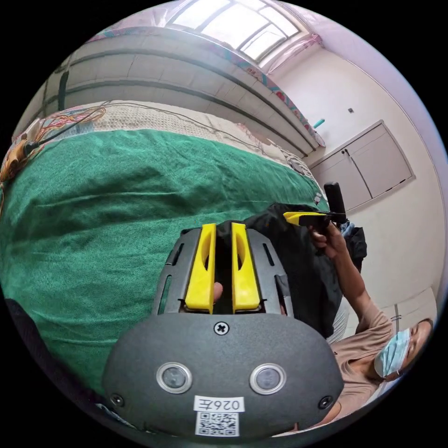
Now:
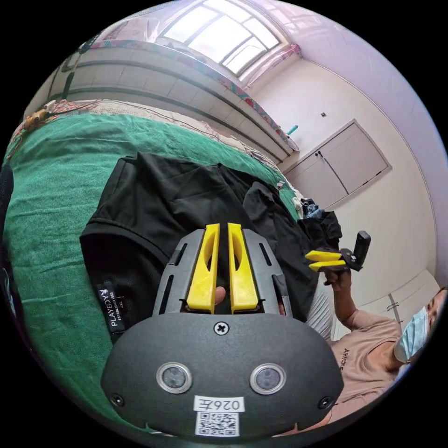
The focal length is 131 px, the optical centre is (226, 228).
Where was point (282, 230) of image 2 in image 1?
[323, 263]
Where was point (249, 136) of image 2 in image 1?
[277, 131]
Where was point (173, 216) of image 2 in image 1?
hidden
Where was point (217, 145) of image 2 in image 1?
[268, 168]
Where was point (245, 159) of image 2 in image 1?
[291, 178]
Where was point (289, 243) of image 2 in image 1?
[326, 275]
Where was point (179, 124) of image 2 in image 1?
[223, 137]
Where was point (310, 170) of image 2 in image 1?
[336, 167]
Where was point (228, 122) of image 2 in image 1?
[257, 116]
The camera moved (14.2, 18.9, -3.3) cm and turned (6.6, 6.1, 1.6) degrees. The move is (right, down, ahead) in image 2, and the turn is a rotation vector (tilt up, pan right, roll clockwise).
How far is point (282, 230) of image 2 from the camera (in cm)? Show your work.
In image 1: (323, 263)
Lens distortion: too large to triangulate
Depth by eye ≈ 52.5 cm
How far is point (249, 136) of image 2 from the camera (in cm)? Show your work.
In image 1: (277, 131)
Lens distortion: too large to triangulate
Depth by eye ≈ 153.2 cm
